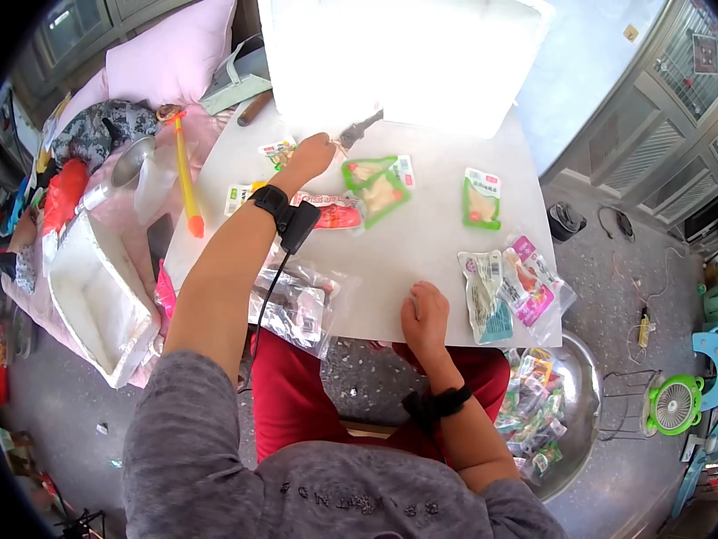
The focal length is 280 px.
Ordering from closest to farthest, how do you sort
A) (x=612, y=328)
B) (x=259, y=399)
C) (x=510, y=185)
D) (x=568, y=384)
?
(x=259, y=399) < (x=510, y=185) < (x=568, y=384) < (x=612, y=328)

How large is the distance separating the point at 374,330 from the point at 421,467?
0.233m

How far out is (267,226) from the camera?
0.328 metres

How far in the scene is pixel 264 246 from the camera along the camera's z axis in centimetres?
32.8

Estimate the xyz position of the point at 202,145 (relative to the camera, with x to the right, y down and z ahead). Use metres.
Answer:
(-0.426, -0.328, 0.597)

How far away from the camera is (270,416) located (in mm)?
394

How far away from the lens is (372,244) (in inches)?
18.71

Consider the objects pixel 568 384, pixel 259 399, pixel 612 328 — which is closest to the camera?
pixel 259 399

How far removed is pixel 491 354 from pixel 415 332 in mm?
236

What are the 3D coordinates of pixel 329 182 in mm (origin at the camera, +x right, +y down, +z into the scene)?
(-56, -164, 498)

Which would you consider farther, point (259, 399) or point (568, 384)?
point (568, 384)

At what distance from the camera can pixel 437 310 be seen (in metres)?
0.381

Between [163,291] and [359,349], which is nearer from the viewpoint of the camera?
[163,291]

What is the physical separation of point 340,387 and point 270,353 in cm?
46.0

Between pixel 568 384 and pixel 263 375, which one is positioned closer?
pixel 263 375

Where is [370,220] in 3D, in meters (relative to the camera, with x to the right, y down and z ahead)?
(0.020, -0.087, 0.486)

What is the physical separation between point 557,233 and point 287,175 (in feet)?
3.192

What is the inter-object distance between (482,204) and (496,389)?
14.27 inches

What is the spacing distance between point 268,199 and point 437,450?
44.6cm

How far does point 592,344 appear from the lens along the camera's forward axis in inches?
35.10

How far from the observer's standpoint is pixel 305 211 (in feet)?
1.178

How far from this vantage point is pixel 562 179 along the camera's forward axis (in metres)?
1.056

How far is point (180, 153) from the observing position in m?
0.554
